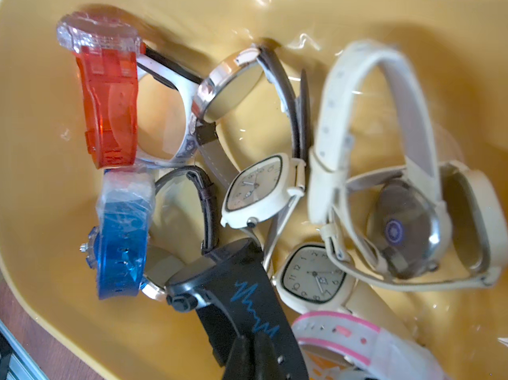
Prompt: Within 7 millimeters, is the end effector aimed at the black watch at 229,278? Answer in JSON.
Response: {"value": false}

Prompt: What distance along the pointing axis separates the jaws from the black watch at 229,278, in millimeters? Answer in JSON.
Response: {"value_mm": 21}

